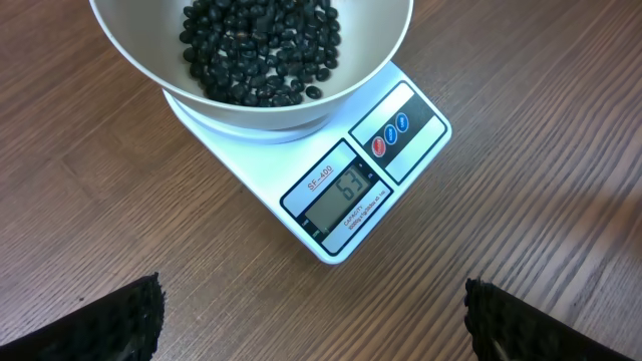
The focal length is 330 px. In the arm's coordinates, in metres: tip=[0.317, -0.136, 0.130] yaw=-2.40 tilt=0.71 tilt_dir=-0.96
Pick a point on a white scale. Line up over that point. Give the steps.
White scale: pixel (328, 170)
Where the gripper would land: (296, 276)
Gap right in the image ≈ 0.020 m
Gap up in the image ≈ 0.075 m
Image right, in the arm's axes = (cos(yaw), sin(yaw)) = (cos(-2.40), sin(-2.40)) = (-0.737, -0.675)
Image up, in the arm's axes = (-sin(yaw), cos(yaw)) = (0.675, -0.737)
Move = gap right × image right + gap up × image up = 0.020 × (-0.737, -0.675) + 0.075 × (0.675, -0.737) = (0.036, -0.069) m
Target = tip + move = (0.317, -0.136) + (0.036, -0.069) = (0.353, -0.205) m
Distance to move = √(0.036² + (-0.069)²) = 0.078 m
Lined up before moving (within 0.02 m)? 0.078 ≥ 0.02, so no
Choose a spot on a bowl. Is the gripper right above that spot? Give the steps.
Bowl: pixel (141, 23)
Where the gripper would land: (296, 276)
Gap right in the image ≈ -0.098 m
Gap up in the image ≈ 0.145 m
Image right, in the arm's axes = (cos(yaw), sin(yaw)) = (cos(-2.40), sin(-2.40)) = (-0.737, -0.675)
Image up, in the arm's axes = (-sin(yaw), cos(yaw)) = (0.675, -0.737)
Move = gap right × image right + gap up × image up = -0.098 × (-0.737, -0.675) + 0.145 × (0.675, -0.737) = (0.170, -0.041) m
Target = tip + move = (0.317, -0.136) + (0.170, -0.041) = (0.487, -0.177) m
Distance to move = √(0.170² + (-0.041)²) = 0.175 m
Lined up (within 0.02 m)? 0.175 ≥ 0.02, so no
